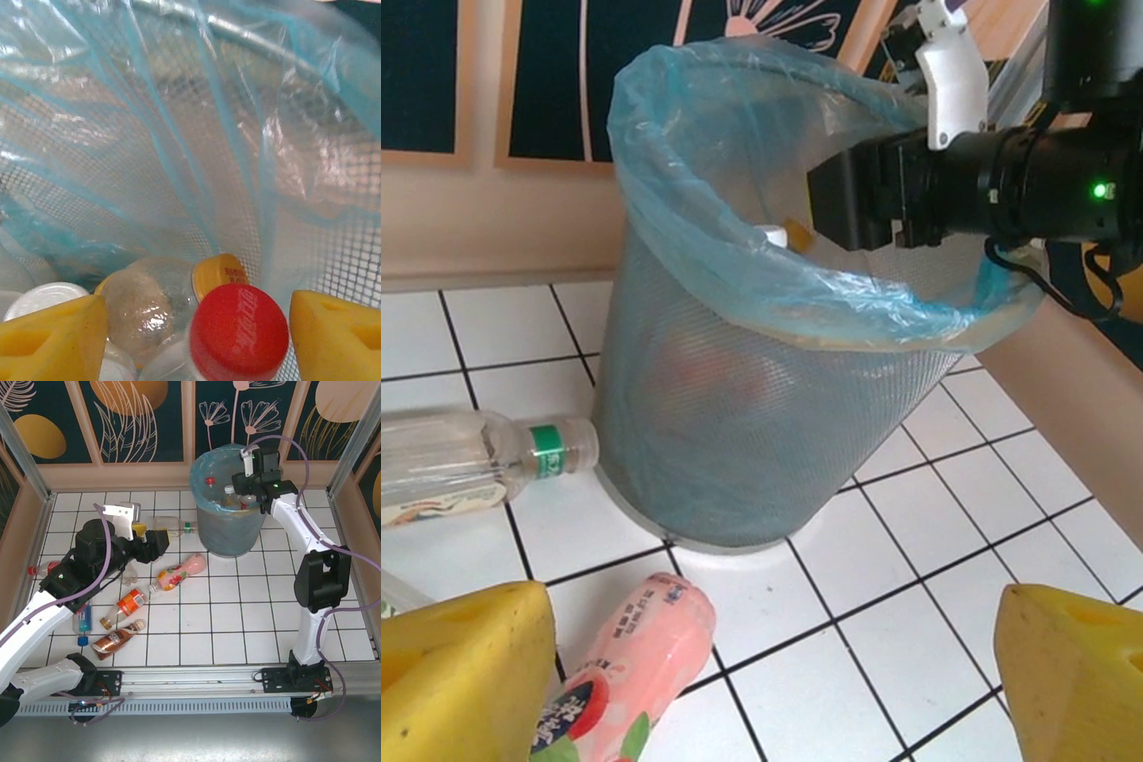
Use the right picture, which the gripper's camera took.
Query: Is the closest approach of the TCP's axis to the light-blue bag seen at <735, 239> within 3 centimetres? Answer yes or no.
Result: Yes.
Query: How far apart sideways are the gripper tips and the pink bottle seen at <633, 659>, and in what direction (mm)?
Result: Left by 78 millimetres.
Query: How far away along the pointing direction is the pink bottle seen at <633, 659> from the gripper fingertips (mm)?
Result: 179 millimetres.
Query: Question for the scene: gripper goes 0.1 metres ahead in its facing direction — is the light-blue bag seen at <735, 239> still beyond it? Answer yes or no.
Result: Yes.
